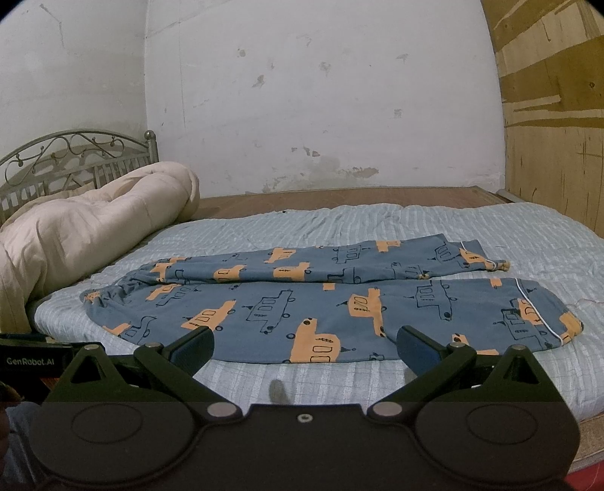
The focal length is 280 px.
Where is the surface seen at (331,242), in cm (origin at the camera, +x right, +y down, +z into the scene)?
(4.7, -3.5, 53.7)

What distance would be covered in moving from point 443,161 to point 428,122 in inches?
8.89

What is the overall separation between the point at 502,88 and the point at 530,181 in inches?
21.99

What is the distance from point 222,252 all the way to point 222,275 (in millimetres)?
194

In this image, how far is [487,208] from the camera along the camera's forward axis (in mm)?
607

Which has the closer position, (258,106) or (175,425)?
(175,425)

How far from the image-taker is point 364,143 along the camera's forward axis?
1.411m

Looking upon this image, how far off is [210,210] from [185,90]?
3.197 ft

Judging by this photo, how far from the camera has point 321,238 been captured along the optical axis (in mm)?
563

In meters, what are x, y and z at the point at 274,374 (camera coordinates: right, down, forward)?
(-0.026, 0.092, 0.216)

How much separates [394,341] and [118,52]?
2.325 m

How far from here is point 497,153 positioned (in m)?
1.191

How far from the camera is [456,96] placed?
1152mm

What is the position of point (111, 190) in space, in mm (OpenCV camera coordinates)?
(-854, -308, 1001)

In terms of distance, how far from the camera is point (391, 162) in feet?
4.628

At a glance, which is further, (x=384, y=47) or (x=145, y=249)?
(x=384, y=47)

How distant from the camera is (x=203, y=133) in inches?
64.65

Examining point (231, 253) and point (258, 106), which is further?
point (258, 106)

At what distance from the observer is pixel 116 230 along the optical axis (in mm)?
620

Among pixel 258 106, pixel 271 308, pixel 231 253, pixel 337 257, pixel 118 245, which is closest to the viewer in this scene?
pixel 271 308

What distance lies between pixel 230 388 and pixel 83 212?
68.0 cm

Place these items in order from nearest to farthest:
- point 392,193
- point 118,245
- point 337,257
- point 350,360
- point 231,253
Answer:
1. point 350,360
2. point 337,257
3. point 231,253
4. point 118,245
5. point 392,193

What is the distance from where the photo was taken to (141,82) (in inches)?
60.80
